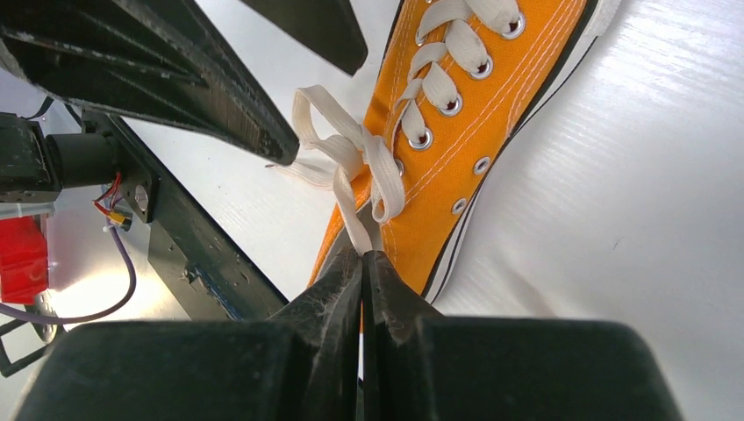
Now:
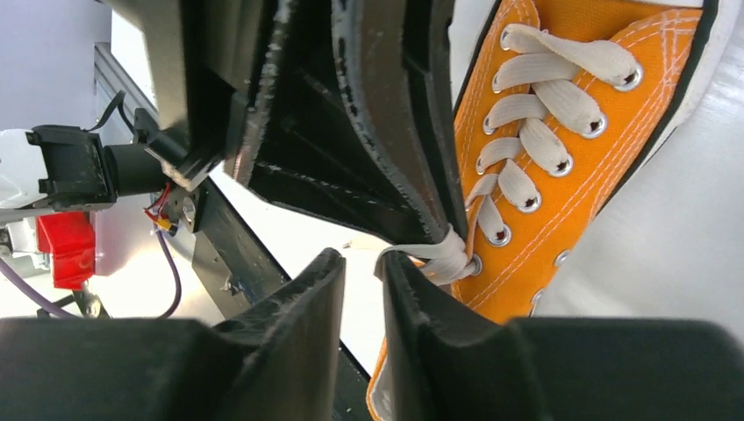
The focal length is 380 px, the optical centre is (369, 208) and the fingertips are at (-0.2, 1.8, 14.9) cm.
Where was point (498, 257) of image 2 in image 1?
[419, 161]
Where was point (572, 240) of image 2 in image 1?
[491, 146]
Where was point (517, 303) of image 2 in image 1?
[438, 213]
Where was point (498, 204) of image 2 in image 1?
[421, 107]
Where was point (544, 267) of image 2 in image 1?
[464, 174]
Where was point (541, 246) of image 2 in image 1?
[461, 151]
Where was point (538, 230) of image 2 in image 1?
[458, 134]
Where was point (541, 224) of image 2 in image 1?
[461, 128]
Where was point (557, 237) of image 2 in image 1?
[477, 142]
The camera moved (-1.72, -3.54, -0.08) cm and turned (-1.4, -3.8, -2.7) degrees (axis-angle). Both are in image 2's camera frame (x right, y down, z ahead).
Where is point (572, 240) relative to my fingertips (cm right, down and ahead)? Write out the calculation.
Same point in image 1: (491, 146)
Lens distortion: small
Corrected for the turn = (491, 146) rotated by (1.4, 3.8, 2.7) degrees = (523, 141)
Parallax in y = 141 - 240 = -99 px
Pixels from centre = 141 - 208 = -67 px
Depth = (focal length * move down - pixels from centre * move ahead) / parallax = (380 * (-3.54) - (-67) * (-0.08)) / (-99) = (-1345.2 - 5.36) / (-99) = -1350.56 / (-99) = 13.6 cm
Right of the camera = (x - centre x) * depth / focal length = (572 - 369) * 13.6 / 380 = 7.3 cm
Down from the camera = (y - centre y) * depth / focal length = (240 - 208) * 13.6 / 380 = 1.1 cm
From the fingertips = (right, down, depth) - fingertips = (7.3, 1.1, 13.6) - (-0.2, 1.8, 14.9) = (7.5, -0.7, -1.3) cm
Would closing now pinch that exact spot? no
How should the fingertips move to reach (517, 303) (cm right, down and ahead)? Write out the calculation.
Same point in image 1: (438, 213)
Lens distortion: small
Corrected for the turn = (438, 213) rotated by (1.4, 3.8, 2.7) degrees = (464, 208)
Parallax in y = 208 - 303 = -95 px
Pixels from centre = 208 - 208 = 0 px
Depth = (focal length * move down - pixels from centre * move ahead) / parallax = (380 * (-3.54) - 0 * (-0.08)) / (-95) = (-1345.2 - 0) / (-95) = -1345.2 / (-95) = 14.2 cm
Right of the camera = (x - centre x) * depth / focal length = (517 - 369) * 14.2 / 380 = 5.5 cm
Down from the camera = (y - centre y) * depth / focal length = (303 - 208) * 14.2 / 380 = 3.5 cm
From the fingertips = (right, down, depth) - fingertips = (5.5, 3.5, 14.2) - (-0.2, 1.8, 14.9) = (5.7, 1.7, -0.7) cm
Would closing now pinch that exact spot? no
